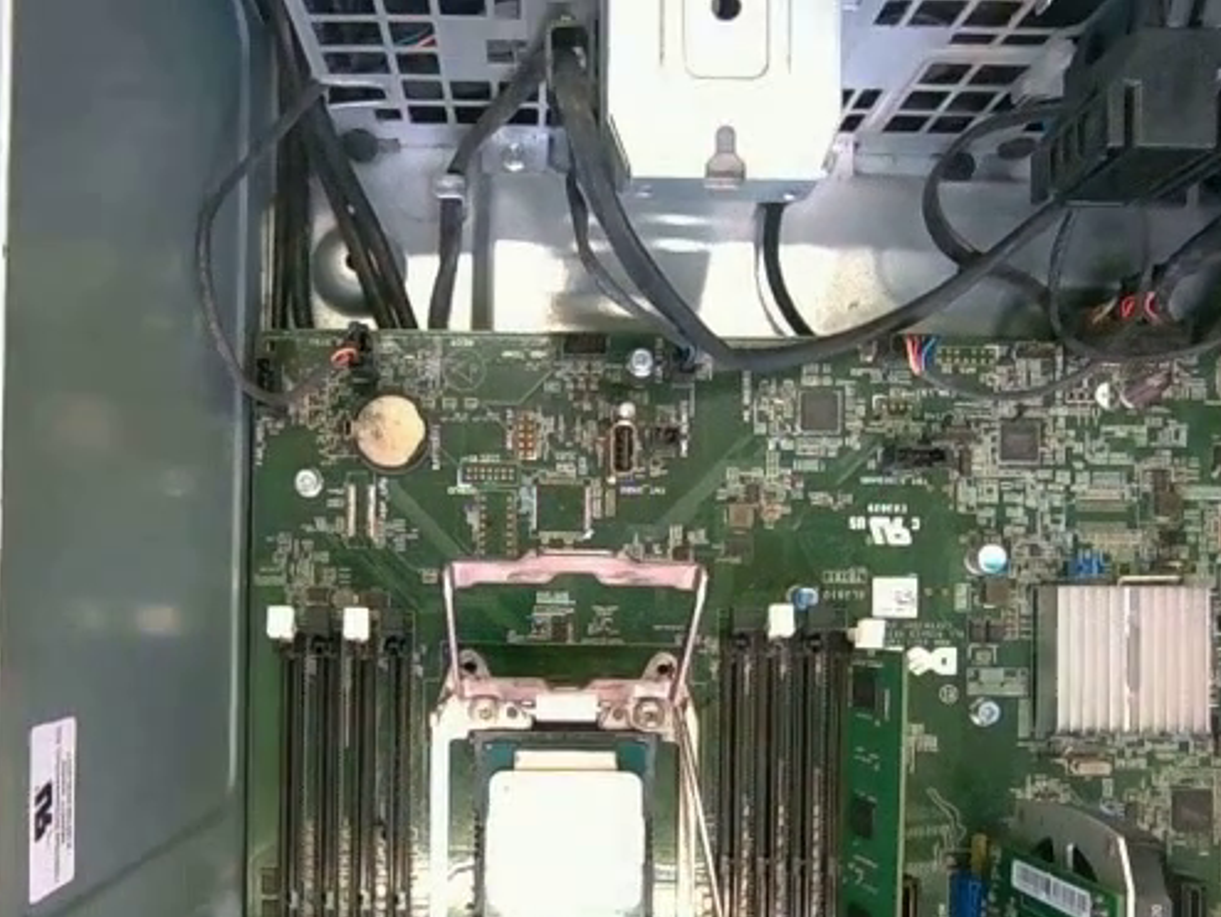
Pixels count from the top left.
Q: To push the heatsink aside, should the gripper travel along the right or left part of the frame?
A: right
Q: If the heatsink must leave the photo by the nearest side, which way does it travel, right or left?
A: right
